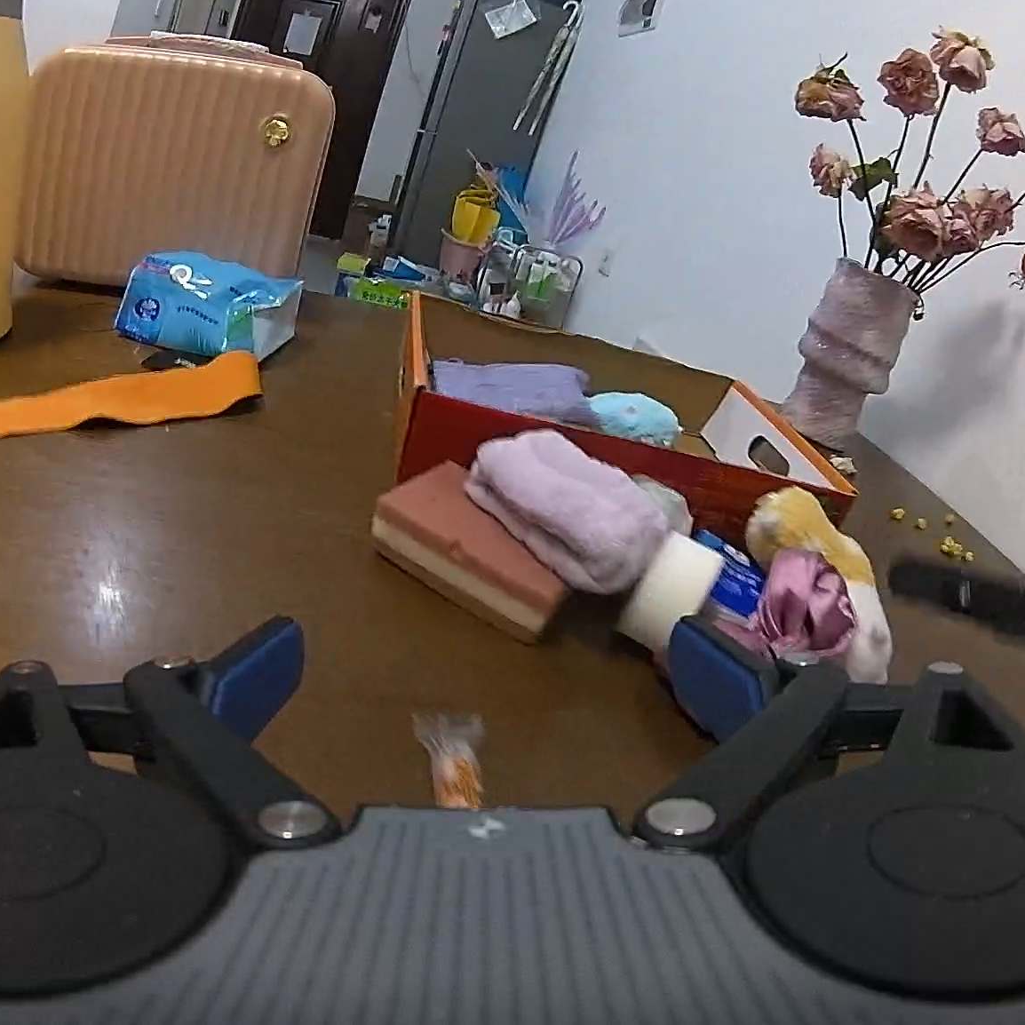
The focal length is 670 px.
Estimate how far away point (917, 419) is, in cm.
86.3
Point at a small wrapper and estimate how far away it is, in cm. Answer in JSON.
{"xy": [453, 764], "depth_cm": 23.5}
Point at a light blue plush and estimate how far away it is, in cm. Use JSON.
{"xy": [635, 415], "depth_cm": 54.7}
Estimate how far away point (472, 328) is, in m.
0.574
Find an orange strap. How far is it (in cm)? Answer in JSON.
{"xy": [102, 409], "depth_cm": 36.6}
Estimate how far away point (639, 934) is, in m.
0.043
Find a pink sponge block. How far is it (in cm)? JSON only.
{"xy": [457, 560], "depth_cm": 30.9}
